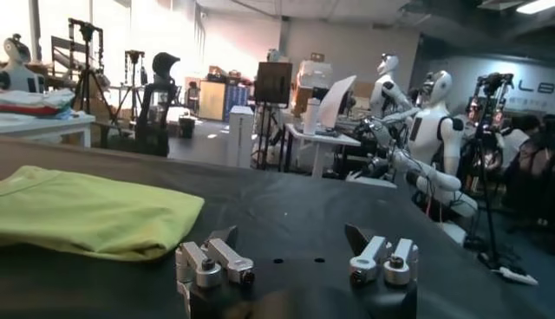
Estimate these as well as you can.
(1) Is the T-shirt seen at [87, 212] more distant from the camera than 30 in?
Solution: No
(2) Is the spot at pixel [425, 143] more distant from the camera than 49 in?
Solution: Yes
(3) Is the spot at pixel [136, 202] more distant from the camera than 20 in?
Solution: No
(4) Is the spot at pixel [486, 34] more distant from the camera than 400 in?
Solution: No
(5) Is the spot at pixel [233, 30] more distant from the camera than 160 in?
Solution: Yes
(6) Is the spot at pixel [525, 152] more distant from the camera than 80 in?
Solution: Yes
